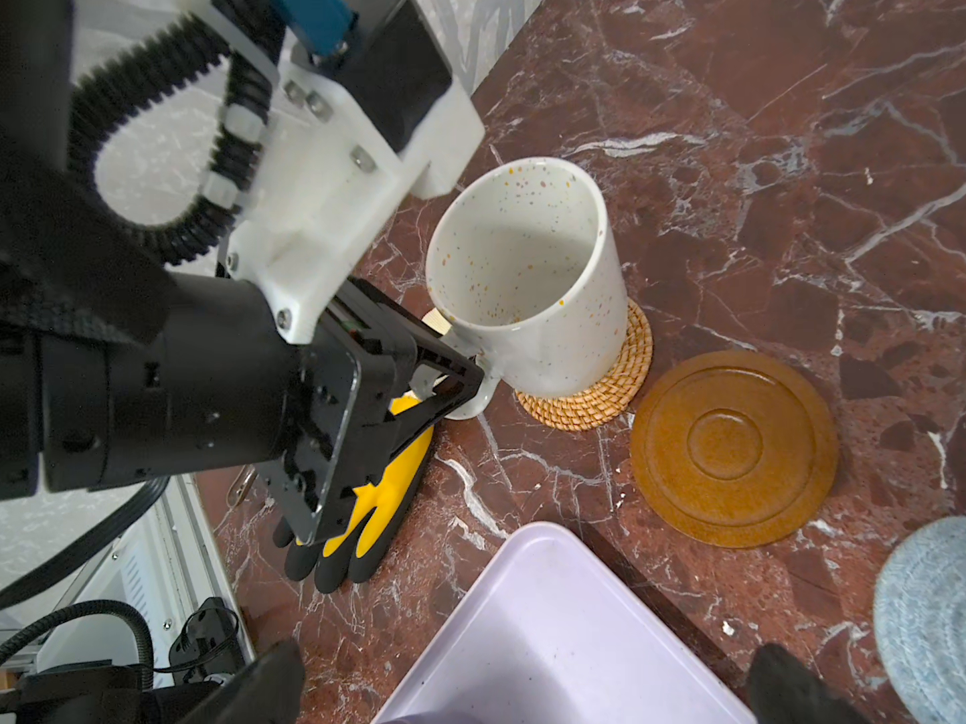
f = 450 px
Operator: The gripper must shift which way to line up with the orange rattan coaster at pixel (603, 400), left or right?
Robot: From the hand's current position, the orange rattan coaster at pixel (603, 400) is to the right.
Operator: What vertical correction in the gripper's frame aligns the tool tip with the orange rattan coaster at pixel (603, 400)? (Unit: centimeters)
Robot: The up/down offset of the orange rattan coaster at pixel (603, 400) from the tool axis, in the gripper's own frame, is 5.1 centimeters down.
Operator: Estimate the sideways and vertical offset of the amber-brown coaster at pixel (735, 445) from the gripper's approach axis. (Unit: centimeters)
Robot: In the tool frame, pointing the fingers straight at the amber-brown coaster at pixel (735, 445) calls for a shift of 12.9 centimeters to the right and 5.2 centimeters down.
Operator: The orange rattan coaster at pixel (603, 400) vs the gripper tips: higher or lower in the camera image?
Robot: In the camera image, the orange rattan coaster at pixel (603, 400) appears higher than the gripper tips.
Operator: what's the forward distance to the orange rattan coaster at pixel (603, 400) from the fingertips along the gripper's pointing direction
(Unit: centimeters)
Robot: The axial distance from the jaws to the orange rattan coaster at pixel (603, 400) is 21.7 centimeters.
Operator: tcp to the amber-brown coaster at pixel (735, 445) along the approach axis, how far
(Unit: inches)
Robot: Along where the gripper points, the separation between its tips and the amber-brown coaster at pixel (735, 445) is 6.4 inches.
